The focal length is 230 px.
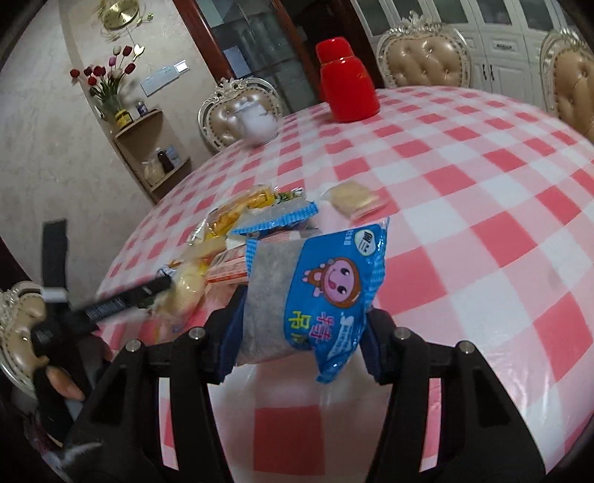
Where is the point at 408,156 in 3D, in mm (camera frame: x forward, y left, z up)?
(313, -169, 117)

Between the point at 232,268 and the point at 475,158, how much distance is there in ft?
1.128

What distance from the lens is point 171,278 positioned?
0.202 meters

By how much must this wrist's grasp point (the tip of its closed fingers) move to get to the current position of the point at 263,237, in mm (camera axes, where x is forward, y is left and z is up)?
(83, 35, 32)

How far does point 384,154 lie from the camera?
0.343m

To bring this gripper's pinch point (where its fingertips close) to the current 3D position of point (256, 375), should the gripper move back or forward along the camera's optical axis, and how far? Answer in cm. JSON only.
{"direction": "forward", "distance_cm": 3.2}

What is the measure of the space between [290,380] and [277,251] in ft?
0.353

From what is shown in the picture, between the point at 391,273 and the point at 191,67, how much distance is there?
156.9cm

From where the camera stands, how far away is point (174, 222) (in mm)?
510

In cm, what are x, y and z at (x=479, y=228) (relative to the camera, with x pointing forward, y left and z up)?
(17.1, -17.4, 0.3)

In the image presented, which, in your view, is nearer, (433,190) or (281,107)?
(433,190)

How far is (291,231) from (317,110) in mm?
720

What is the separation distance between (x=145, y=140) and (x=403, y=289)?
4.727 feet

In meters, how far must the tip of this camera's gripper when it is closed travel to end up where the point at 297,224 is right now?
0.094

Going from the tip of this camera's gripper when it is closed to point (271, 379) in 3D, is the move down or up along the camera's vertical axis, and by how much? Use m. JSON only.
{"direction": "down", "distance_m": 0.081}

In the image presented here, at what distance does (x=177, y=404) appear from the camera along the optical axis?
0.140ft

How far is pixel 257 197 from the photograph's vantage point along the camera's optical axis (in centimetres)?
33.0

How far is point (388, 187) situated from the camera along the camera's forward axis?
0.276m

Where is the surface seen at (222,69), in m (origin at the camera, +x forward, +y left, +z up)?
(1.172, 0.510, 1.077)

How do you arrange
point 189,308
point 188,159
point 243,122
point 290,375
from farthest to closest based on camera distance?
point 188,159
point 243,122
point 189,308
point 290,375

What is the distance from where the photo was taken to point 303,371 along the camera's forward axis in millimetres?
150

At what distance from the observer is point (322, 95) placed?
1.664 m

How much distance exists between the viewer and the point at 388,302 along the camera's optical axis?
0.543 ft

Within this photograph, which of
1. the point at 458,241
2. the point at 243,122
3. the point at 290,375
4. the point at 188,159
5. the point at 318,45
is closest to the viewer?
the point at 290,375

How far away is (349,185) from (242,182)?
29.1 cm

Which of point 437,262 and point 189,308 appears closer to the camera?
point 437,262

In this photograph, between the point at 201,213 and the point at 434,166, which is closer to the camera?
the point at 434,166
